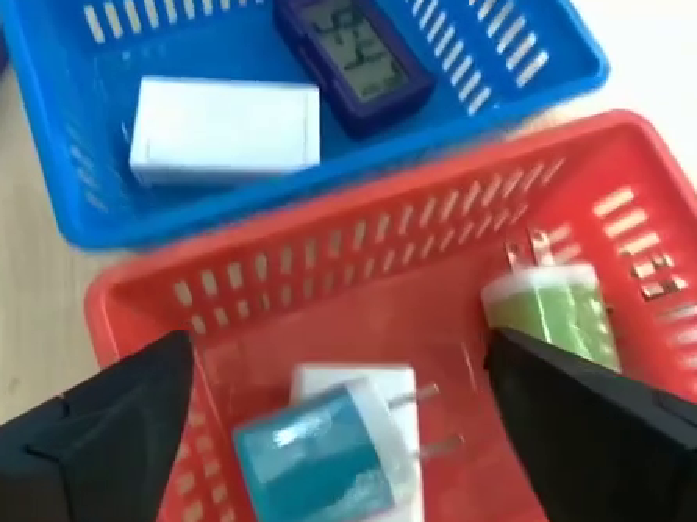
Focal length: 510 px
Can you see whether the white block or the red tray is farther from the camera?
white block
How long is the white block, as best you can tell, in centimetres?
6.4
